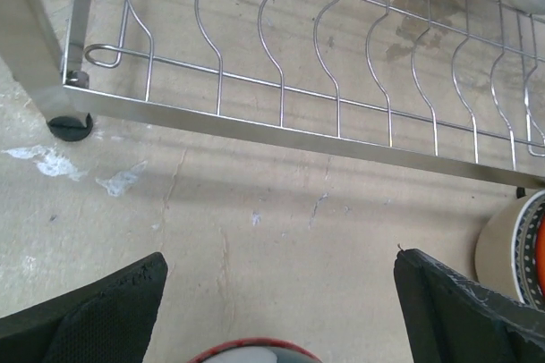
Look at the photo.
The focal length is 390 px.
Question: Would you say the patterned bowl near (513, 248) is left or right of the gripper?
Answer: right

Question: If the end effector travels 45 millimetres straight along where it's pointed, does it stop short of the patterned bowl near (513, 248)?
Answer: Yes

